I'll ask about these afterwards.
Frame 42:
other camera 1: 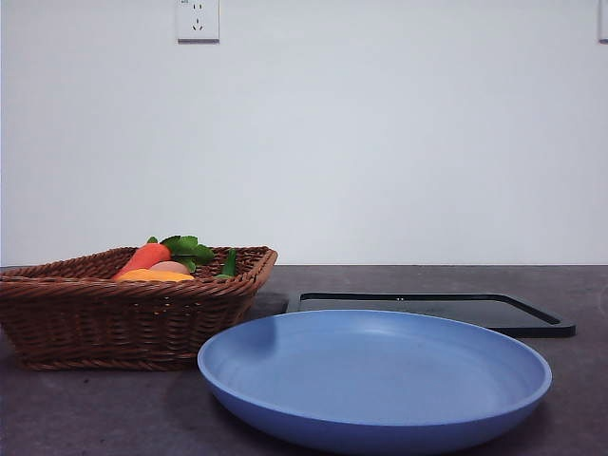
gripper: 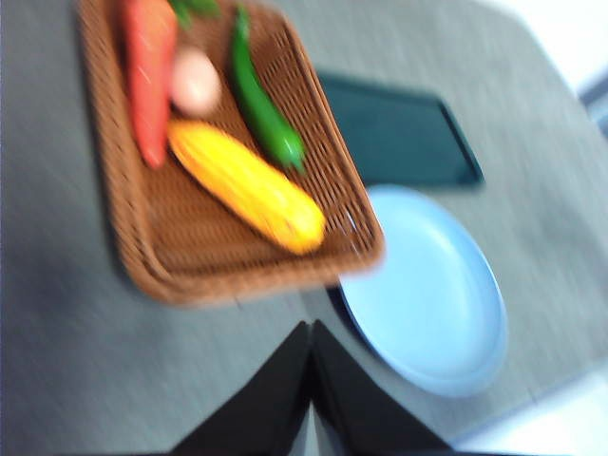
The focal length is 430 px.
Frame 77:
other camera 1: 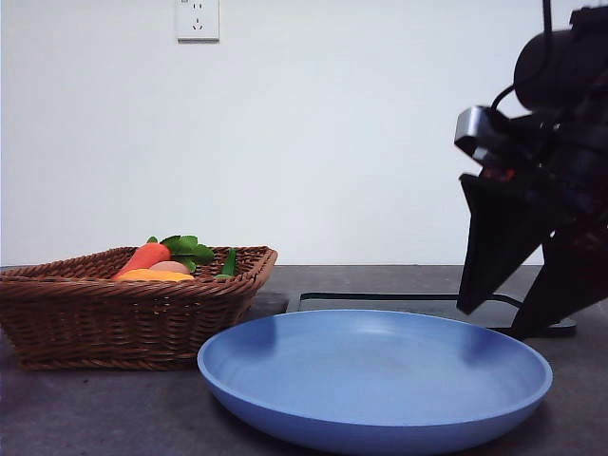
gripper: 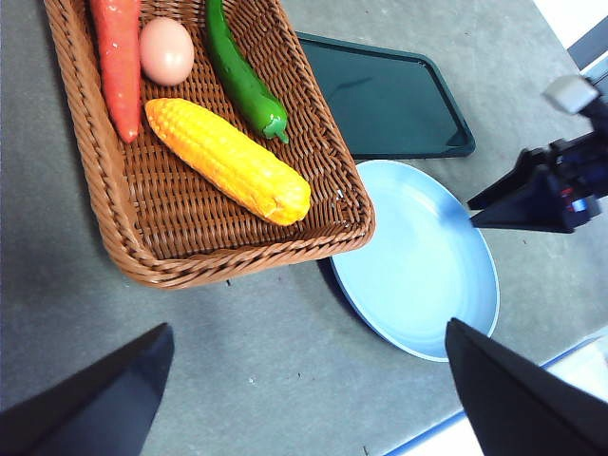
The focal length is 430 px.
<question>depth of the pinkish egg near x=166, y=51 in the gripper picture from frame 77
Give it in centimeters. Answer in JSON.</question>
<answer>{"value_cm": 33.4}</answer>
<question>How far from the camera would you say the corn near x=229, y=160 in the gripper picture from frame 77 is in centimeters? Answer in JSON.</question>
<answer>{"value_cm": 30.7}</answer>
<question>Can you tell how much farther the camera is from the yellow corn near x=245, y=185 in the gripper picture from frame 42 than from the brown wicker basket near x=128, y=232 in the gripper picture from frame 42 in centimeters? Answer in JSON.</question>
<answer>{"value_cm": 7.0}</answer>
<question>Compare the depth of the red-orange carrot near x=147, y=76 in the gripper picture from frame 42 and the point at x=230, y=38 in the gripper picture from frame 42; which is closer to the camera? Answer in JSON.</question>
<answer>{"value": "red-orange carrot near x=147, y=76 in the gripper picture from frame 42"}</answer>
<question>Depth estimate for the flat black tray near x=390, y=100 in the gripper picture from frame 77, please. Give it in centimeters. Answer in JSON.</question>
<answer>{"value_cm": 54.2}</answer>
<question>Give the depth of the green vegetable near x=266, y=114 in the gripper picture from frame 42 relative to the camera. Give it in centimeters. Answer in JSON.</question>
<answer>{"value_cm": 38.9}</answer>
